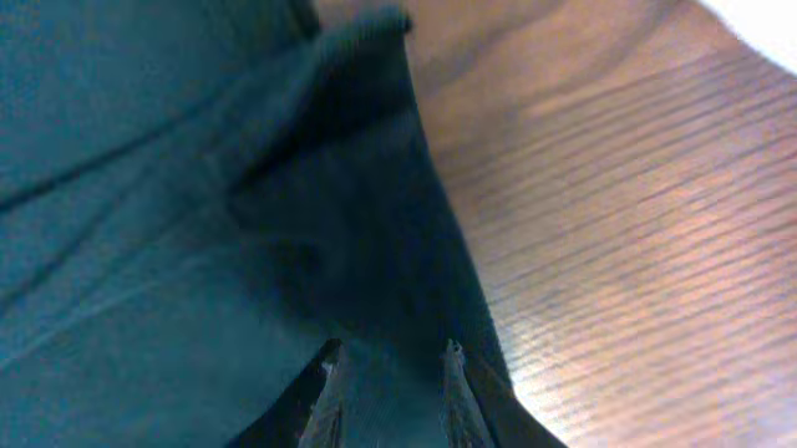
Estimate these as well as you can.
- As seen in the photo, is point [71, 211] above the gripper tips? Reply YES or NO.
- YES.
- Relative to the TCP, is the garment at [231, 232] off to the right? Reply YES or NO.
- NO.
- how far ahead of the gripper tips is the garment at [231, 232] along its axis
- ~2 cm.
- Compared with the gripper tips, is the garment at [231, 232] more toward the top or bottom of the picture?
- Top.
